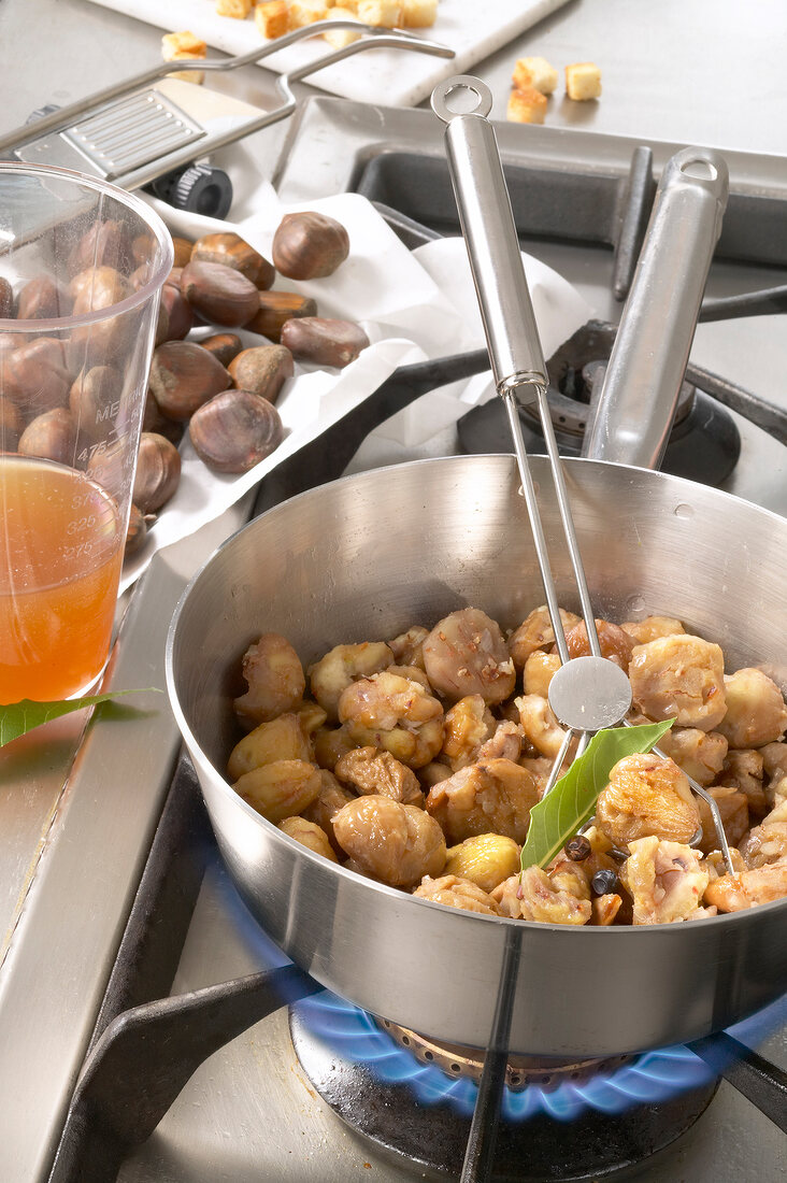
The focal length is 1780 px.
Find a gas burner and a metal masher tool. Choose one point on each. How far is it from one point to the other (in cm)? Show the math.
Gas burner: at (572, 411), depth ~ 61.5 cm
Metal masher tool: at (527, 382), depth ~ 50.1 cm
Offset across the image ~ 2.4 cm
Depth offset = 61.5 - 50.1 = 11.4 cm
Distance = sqrt(offset across the image**2 + depth offset**2) = sqrt(2.4**2 + 11.4**2) = 11.6 cm
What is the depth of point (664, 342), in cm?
53.6
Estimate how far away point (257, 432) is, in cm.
58.6
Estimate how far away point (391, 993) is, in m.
0.413
